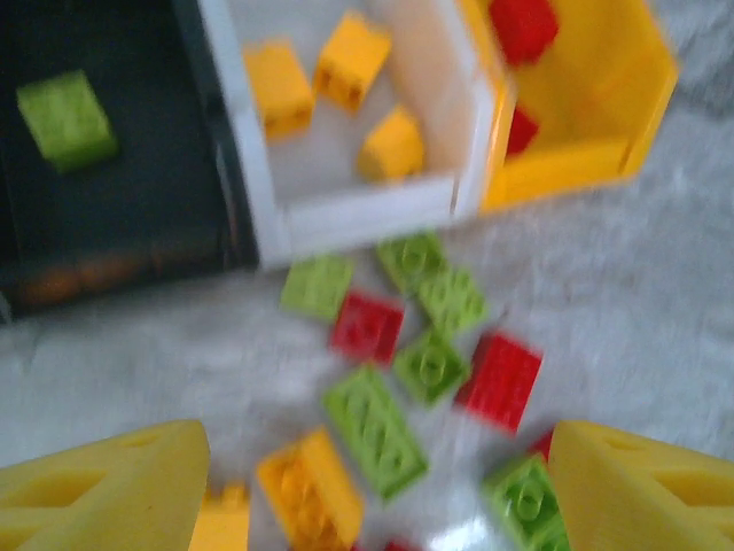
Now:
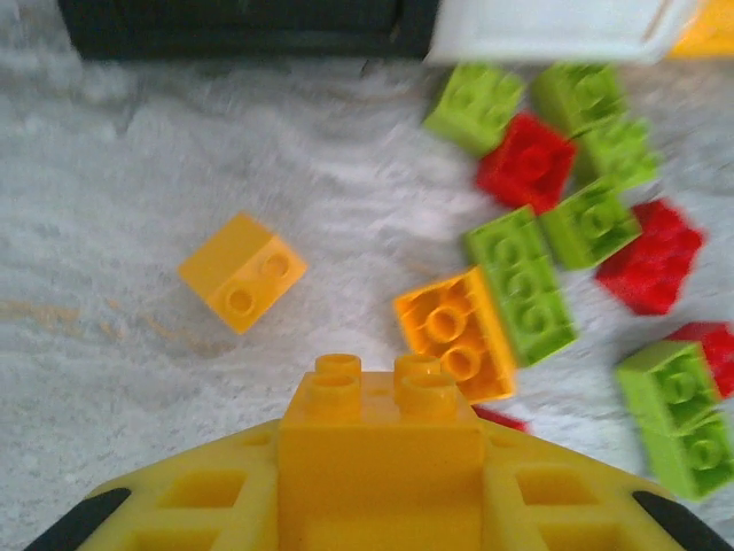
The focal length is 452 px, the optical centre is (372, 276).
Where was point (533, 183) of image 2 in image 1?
[370, 345]
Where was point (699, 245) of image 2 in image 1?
[539, 362]
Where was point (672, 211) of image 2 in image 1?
[507, 339]
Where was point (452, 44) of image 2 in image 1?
[276, 252]
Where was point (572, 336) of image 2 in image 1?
[426, 467]
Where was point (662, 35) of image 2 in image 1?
[463, 205]
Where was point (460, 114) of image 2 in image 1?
[300, 300]
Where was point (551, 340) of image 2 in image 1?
[406, 474]
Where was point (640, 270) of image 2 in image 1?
[482, 400]
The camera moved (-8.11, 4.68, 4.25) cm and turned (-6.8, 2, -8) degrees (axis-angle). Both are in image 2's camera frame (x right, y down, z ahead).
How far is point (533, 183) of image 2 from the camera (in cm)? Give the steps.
In image 1: (370, 345)
Lens distortion: small
With the camera's turn undone = (370, 345) rotated by (6.8, -2, 8) degrees = (349, 289)
Shift in x = 349 - 533 = -184 px
Pixels from centre = 349 - 372 = -23 px
Depth = (focal length * move right - pixels from centre * move ahead) / shift = (452 * (-8.11) - (-23) * 4.25) / (-184) = (-3665.72 - (-97.75)) / (-184) = -3567.97 / (-184) = 19.4 cm
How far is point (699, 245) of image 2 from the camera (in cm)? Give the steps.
In image 1: (539, 362)
Lens distortion: small
With the camera's turn undone = (539, 362) rotated by (6.8, -2, 8) degrees = (509, 327)
Shift in x = 509 - 699 = -190 px
Pixels from centre = 509 - 372 = 137 px
Depth = (focal length * move right - pixels from centre * move ahead) / shift = (452 * (-8.11) - 137 * 4.25) / (-190) = (-3665.72 - 582.25) / (-190) = -4247.97 / (-190) = 22.4 cm
